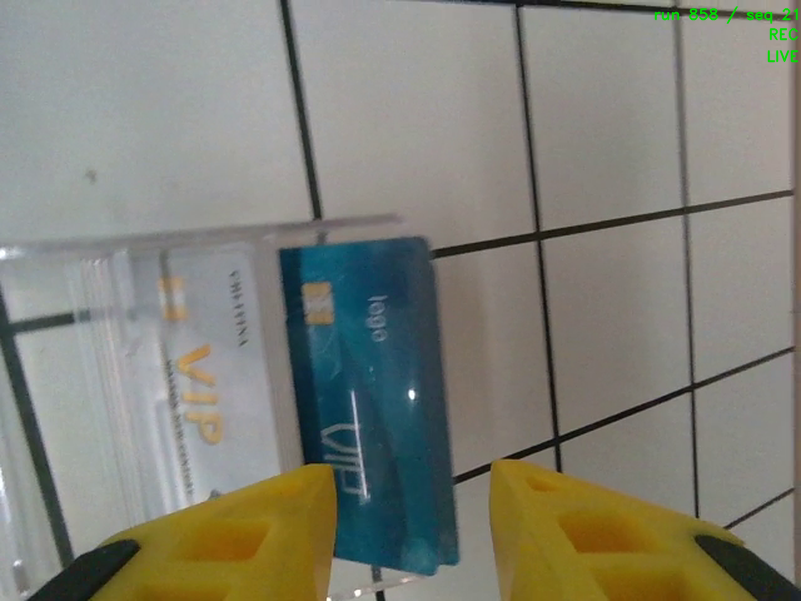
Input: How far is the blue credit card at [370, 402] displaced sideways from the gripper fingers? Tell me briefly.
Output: Best guess: 0.010 m to the left.
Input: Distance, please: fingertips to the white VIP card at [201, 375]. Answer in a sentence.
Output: That's about 0.064 m.
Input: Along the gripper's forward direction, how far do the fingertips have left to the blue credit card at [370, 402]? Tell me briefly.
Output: 0.034 m.
